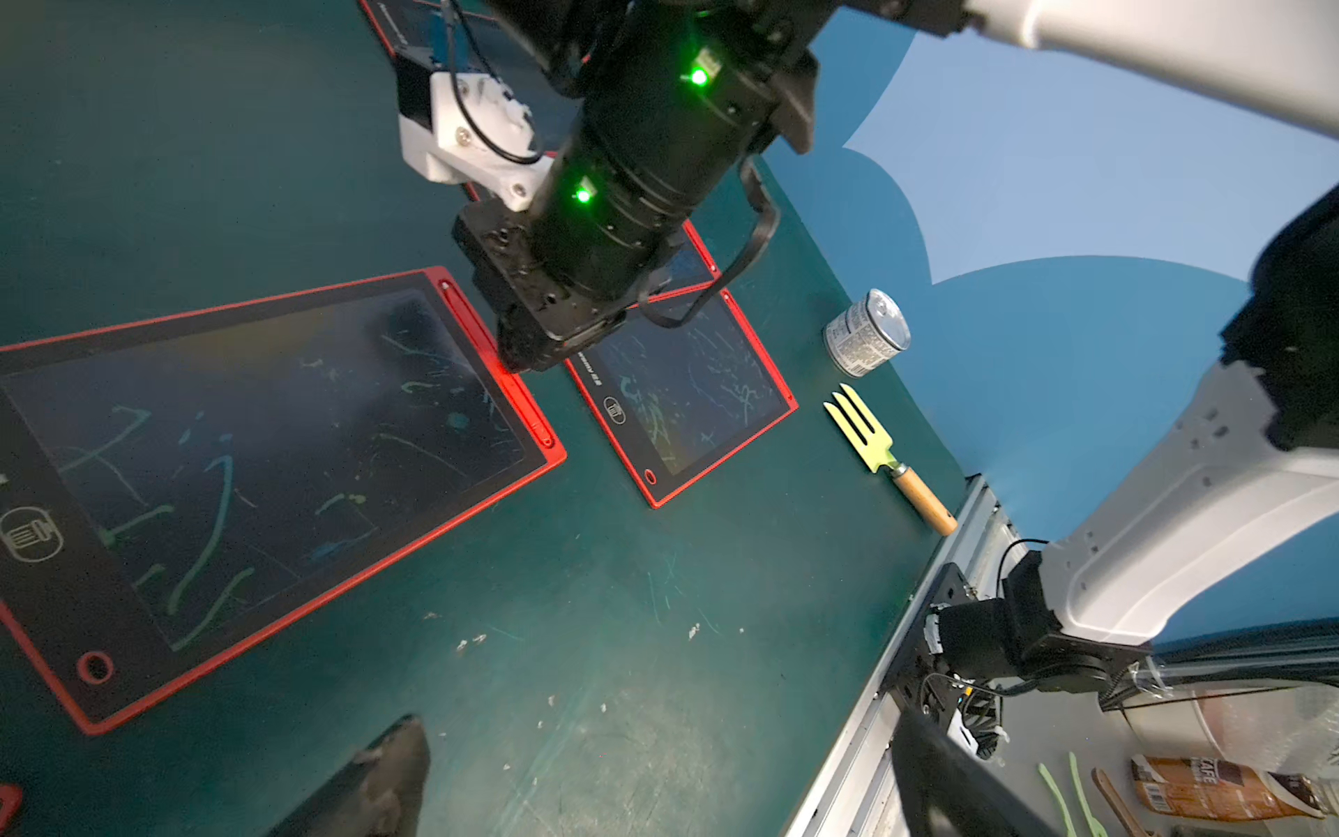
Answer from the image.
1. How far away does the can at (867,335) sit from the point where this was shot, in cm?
50.2 centimeters
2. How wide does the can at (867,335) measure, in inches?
3.5 inches
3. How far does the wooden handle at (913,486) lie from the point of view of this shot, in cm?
49.7 centimeters
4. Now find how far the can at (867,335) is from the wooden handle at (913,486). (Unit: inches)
6.2 inches
